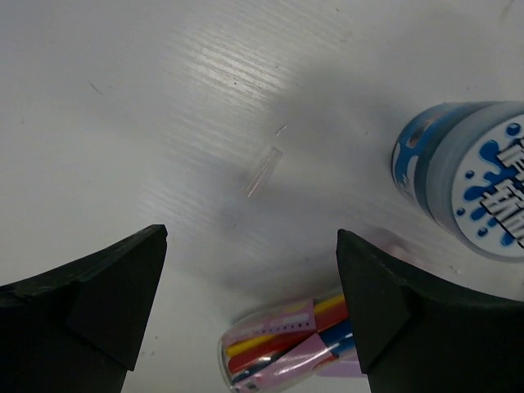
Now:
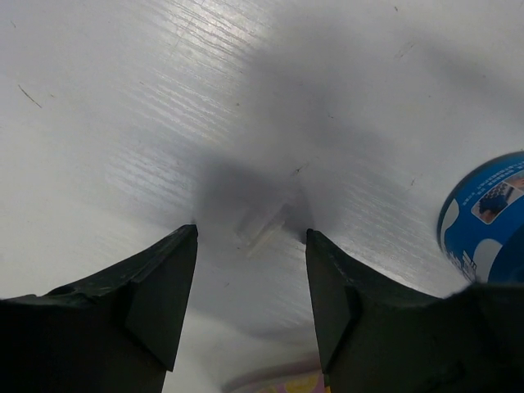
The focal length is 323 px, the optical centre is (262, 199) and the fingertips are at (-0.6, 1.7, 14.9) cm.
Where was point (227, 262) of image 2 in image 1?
[234, 205]
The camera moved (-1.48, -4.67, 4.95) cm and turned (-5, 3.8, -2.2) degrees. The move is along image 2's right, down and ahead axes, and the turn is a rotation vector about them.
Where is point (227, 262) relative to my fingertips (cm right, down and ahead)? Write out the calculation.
Match in image 1: (234, 205)
Lens distortion: small
Without the rotation = (234, 205) rotated by (5, -3.8, 2.2) degrees = (212, 175)
Disparity in y = 175 - 262 = -87 px
Pixels from centre = 175 - 199 = -24 px
Depth = (focal length * move down - pixels from centre * move ahead) / disparity = (323 * (-4.67) - (-24) * 4.95) / (-87) = (-1508.41 - (-118.8)) / (-87) = -1389.61 / (-87) = 16.0 cm
Right of the camera = (x - centre x) * depth / focal length = (227 - 262) * 16.0 / 323 = -1.7 cm
Down from the camera = (y - centre y) * depth / focal length = (262 - 199) * 16.0 / 323 = 3.1 cm
From the fingertips = (right, down, depth) - fingertips = (-1.7, 3.1, 16.0) - (-0.6, 1.7, 14.9) = (-1.1, 1.4, 1.1) cm
Between the fingers? maybe
